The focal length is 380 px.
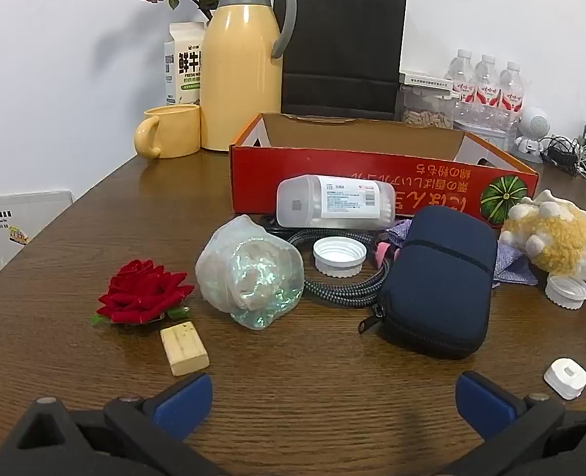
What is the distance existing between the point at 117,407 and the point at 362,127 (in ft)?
1.770

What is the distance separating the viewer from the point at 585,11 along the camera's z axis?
24.97 inches

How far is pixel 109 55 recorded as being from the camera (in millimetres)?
777

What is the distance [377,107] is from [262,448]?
2.214ft

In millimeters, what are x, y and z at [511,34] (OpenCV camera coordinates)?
(493, -500, 704)

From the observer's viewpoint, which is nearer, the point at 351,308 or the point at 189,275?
the point at 351,308

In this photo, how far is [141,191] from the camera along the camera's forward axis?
459 mm

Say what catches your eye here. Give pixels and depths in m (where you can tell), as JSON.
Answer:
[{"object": "plush sheep", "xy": [568, 245], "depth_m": 0.244}, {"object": "clear swab container", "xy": [335, 201]}, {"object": "braided cable", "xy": [336, 291]}, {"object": "small white plug", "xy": [565, 377], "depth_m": 0.177}, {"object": "wooden block", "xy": [184, 348], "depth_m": 0.201}, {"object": "navy zip case", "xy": [440, 281], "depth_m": 0.227}]

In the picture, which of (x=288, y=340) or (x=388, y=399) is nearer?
(x=388, y=399)

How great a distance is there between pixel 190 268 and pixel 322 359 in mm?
139

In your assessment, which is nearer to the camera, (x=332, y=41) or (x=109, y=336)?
(x=109, y=336)

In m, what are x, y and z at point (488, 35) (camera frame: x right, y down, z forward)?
(0.430, -0.485, 0.713)

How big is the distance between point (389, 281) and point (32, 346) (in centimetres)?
24.5

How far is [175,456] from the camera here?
0.066 meters

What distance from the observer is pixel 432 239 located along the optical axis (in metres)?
0.259

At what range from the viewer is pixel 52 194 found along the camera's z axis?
3.055ft

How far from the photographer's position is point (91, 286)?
27.2 cm

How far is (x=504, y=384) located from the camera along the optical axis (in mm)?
187
